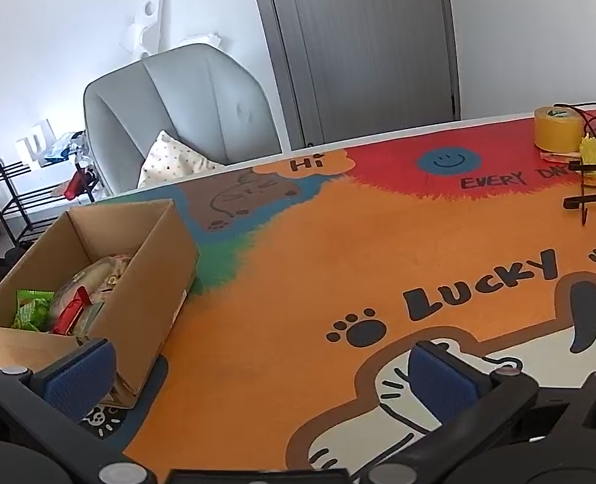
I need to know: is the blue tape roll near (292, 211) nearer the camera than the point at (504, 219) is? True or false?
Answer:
Not found
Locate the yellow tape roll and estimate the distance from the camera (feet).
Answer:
(558, 127), 1.9 feet
